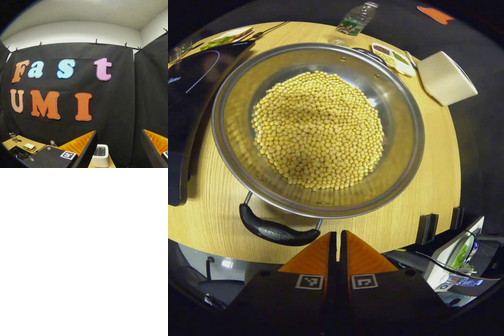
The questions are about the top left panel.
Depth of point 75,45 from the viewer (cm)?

107cm or so.

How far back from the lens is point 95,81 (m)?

I'd say 0.89m.

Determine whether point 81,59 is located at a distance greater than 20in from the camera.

Yes

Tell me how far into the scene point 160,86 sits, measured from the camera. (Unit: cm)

I'd say 52cm.

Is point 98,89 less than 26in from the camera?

No

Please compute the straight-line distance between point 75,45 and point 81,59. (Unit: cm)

I get 27cm.

